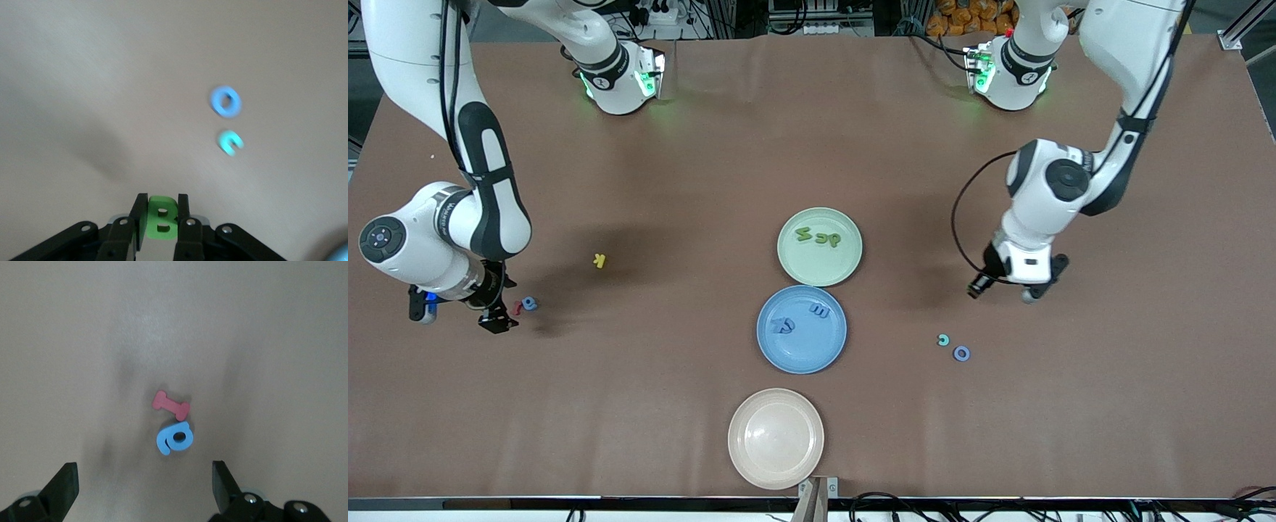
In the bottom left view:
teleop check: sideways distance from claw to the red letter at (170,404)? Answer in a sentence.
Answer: Seen from the wrist camera, the red letter at (170,404) is offset from the fingertips by 2.0 cm right.
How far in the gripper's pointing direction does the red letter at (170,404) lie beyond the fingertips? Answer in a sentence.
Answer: The forward distance from the fingertips along the gripper's axis to the red letter at (170,404) is 4.3 cm.
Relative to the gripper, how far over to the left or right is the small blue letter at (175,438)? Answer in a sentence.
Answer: Relative to the jaws, the side-to-side position of the small blue letter at (175,438) is 2.5 cm right.
